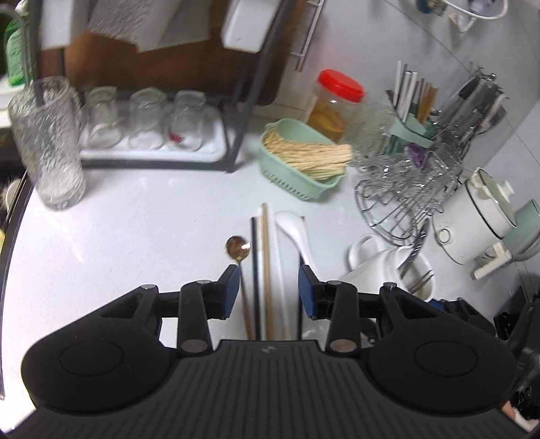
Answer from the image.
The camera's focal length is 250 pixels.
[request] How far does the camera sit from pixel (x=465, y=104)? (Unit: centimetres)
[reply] About 48.8 centimetres
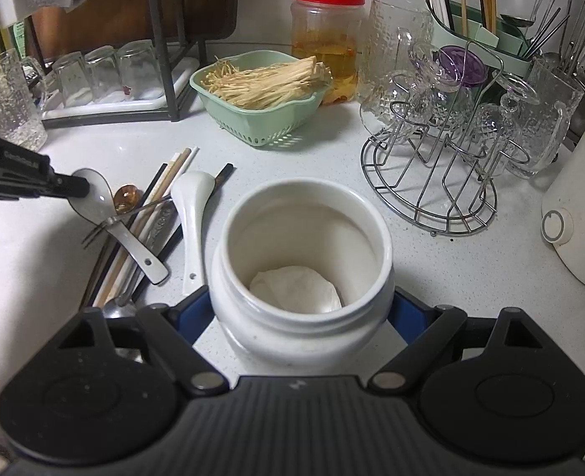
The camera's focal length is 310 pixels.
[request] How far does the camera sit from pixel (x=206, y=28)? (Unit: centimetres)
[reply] About 33.0 centimetres
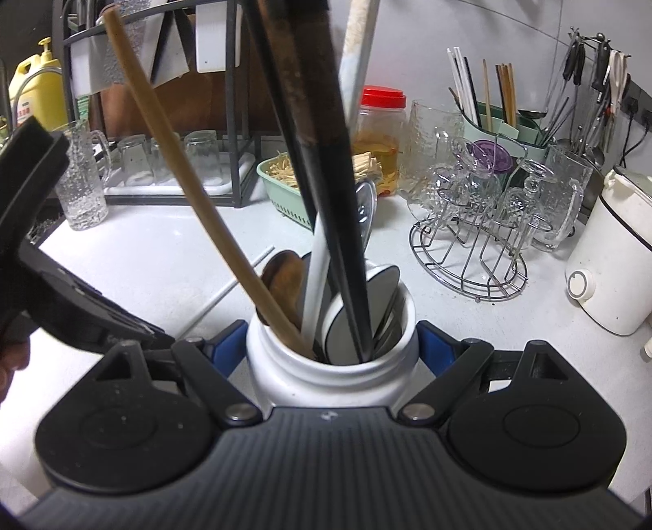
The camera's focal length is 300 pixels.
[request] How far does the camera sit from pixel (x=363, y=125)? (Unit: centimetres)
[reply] About 41.5 centimetres
